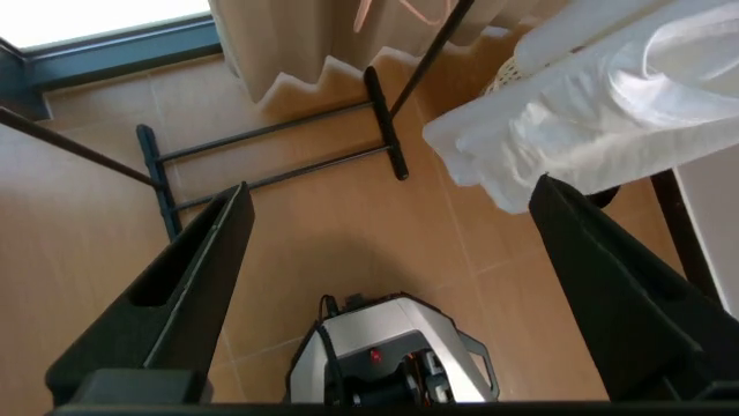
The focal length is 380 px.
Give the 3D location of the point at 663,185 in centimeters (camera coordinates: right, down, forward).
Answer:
(115.2, -8.9, 143.0)

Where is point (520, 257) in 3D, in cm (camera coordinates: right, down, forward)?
(56.8, 17.6, 136.5)

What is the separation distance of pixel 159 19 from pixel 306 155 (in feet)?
1.952

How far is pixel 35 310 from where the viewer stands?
1.086m

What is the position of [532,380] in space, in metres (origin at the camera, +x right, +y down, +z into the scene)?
(0.591, 0.602, 1.306)

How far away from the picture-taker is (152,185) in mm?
1096

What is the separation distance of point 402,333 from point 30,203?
116.2cm

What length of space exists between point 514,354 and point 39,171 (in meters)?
1.642

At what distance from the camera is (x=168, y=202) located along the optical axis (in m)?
1.162

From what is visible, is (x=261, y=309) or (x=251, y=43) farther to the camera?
(x=261, y=309)

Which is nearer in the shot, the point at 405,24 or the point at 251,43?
the point at 251,43

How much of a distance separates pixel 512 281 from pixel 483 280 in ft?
0.362

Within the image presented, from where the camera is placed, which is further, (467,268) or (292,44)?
(467,268)

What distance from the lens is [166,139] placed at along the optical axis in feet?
3.916

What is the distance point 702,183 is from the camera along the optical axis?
4.304ft

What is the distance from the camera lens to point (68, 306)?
110.1cm

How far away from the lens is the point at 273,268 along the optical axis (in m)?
1.219

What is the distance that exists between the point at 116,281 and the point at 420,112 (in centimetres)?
113.6

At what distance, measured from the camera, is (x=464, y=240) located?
1.345 m

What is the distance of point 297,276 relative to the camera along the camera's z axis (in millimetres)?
1228

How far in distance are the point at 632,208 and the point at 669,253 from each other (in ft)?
0.724
